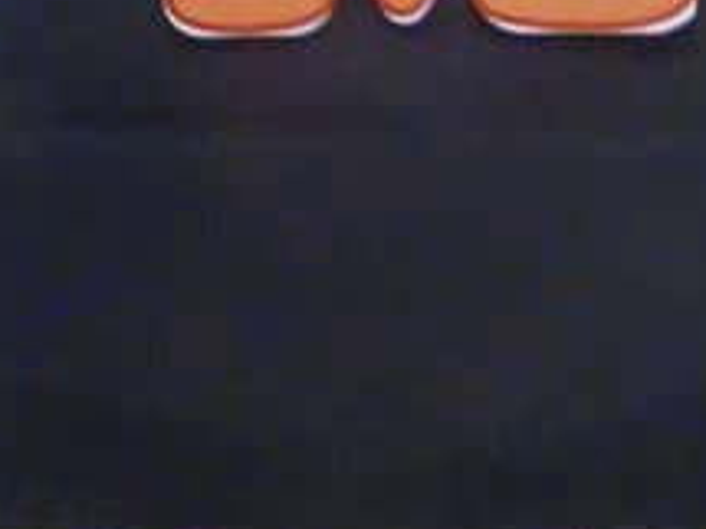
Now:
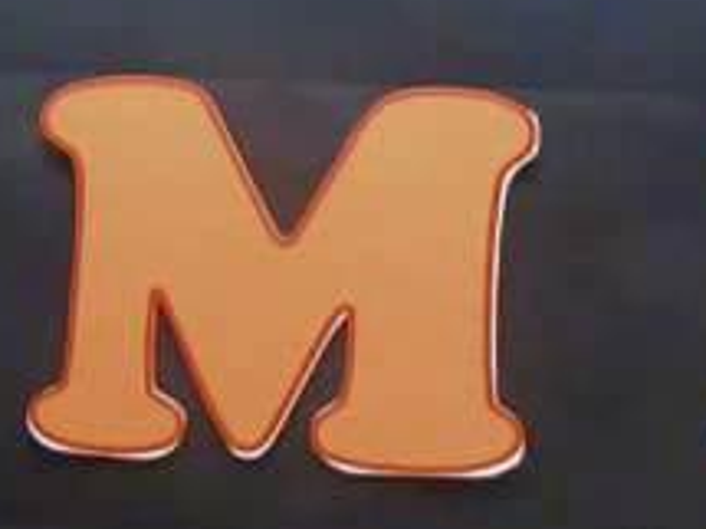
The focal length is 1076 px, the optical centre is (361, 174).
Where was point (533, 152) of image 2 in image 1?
out of view
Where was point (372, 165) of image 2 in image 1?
out of view
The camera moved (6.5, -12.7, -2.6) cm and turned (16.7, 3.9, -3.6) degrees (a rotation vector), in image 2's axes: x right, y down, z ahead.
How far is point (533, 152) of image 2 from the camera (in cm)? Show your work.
In image 1: out of view, so can't triangulate
Depth ≈ 77.0 cm
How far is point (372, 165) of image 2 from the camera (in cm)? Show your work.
In image 1: out of view, so can't triangulate
Depth ≈ 77.1 cm
